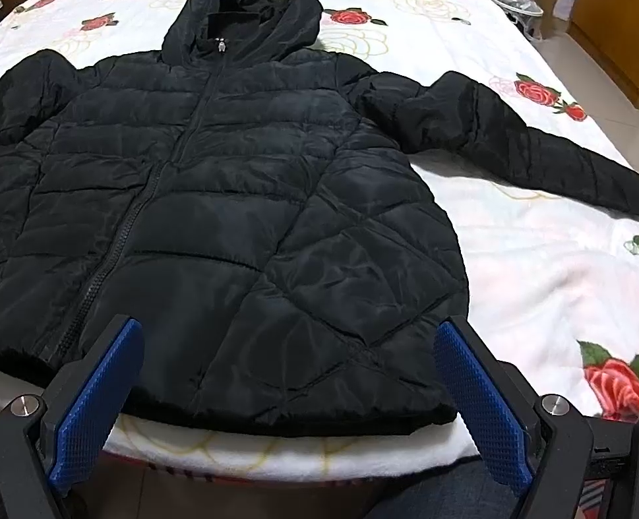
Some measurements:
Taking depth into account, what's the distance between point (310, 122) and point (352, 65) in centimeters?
About 15.3 centimeters, straight-line.
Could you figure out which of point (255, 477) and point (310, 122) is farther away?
Point (310, 122) is deeper.
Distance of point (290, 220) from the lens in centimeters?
Around 29.9 centimeters.
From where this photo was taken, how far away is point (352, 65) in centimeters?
It's roughly 51.5 centimeters from the lens.
